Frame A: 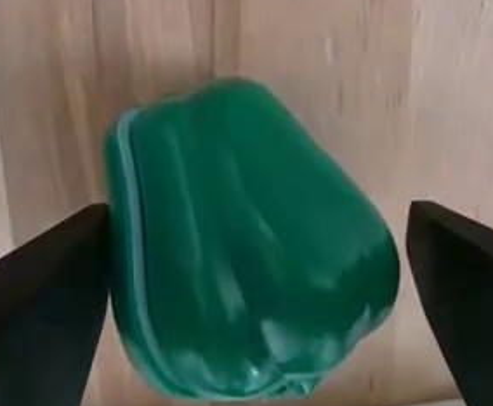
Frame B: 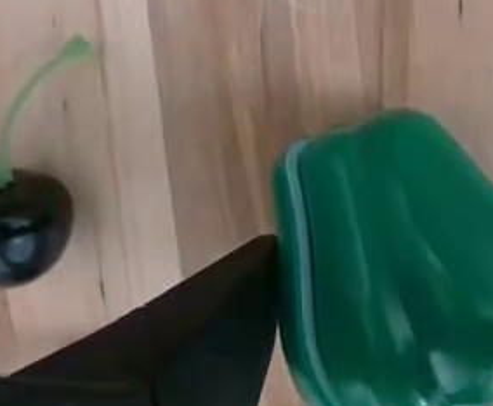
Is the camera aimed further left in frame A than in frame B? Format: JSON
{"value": "no"}
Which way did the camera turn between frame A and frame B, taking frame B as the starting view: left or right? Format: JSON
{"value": "right"}
